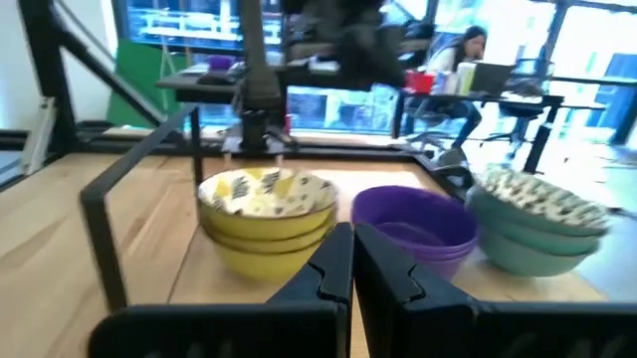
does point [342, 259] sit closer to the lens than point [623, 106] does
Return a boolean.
true
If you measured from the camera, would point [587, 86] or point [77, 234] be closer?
point [77, 234]
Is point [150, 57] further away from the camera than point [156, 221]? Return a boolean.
true
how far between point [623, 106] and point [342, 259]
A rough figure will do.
4.7 meters
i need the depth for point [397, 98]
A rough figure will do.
2.5 meters
